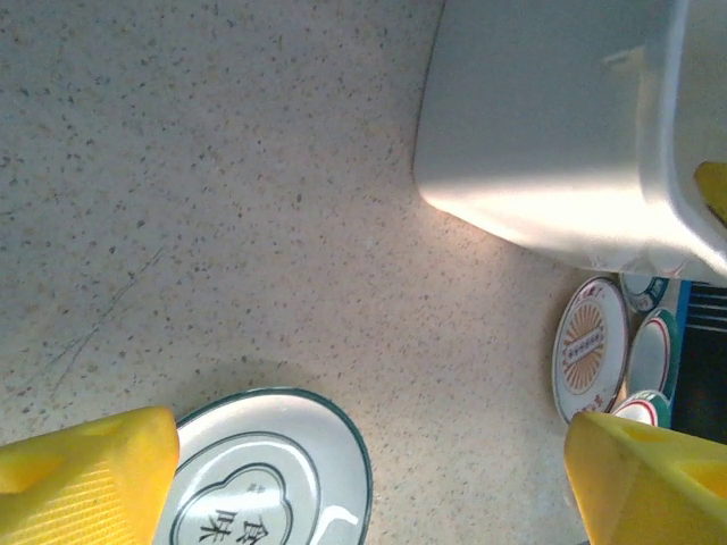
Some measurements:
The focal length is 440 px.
How much further from the camera does the spot at pixel column 515, row 491 appear to be than the spot at pixel column 581, row 142?
9.3 in.
How much further from the camera does the spot at pixel column 494, row 526 appear to be than the spot at pixel column 310, row 370?
5.6 in.
How much further from the camera does the spot at pixel column 278, row 22 appear to be than the spot at pixel column 578, row 480?
6.9 in.
Straight-line distance, the spot at pixel column 602, row 117 to the spot at pixel column 581, row 142?
0.6 in.
Not the pixel distance, the real one: how far is the spot at pixel column 494, row 526 from the spot at pixel column 278, row 22?
18.7 in.
What's the depth to the spot at pixel column 602, row 117?
8.2 in.
